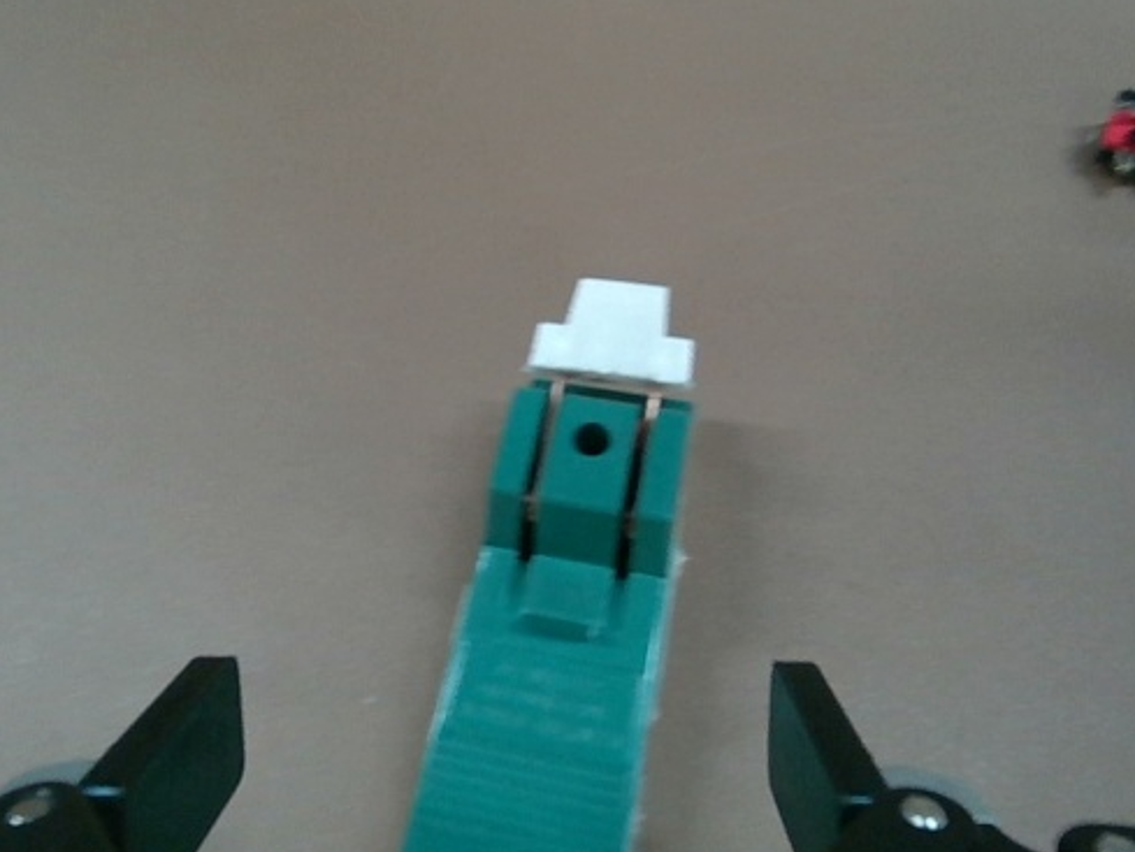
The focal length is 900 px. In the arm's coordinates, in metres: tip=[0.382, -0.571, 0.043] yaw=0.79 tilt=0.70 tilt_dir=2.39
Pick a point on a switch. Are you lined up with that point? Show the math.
Switch: at (569, 711)
Where the gripper would land if lowered vertically: (514, 738)
Gap right in the picture ≈ 0.011 m
Gap up in the picture ≈ 0.004 m
Picture right, in the arm's axes = (cos(yaw), sin(yaw)) = (cos(0.79), sin(0.79)) = (0.704, 0.710)
Picture up, in the arm's axes = (-sin(yaw), cos(yaw)) = (-0.710, 0.704)
Move = gap right × picture right + gap up × picture up = 0.011 × (0.704, 0.710) + 0.004 × (-0.710, 0.704) = (0.005, 0.011) m
Goal = tip + move = (0.382, -0.571) + (0.005, 0.011) = (0.387, -0.560) m
Distance to move = √(0.005² + 0.011²) = 0.012 m
Lined up (within 0.02 m)? 0.012 < 0.02, so yes
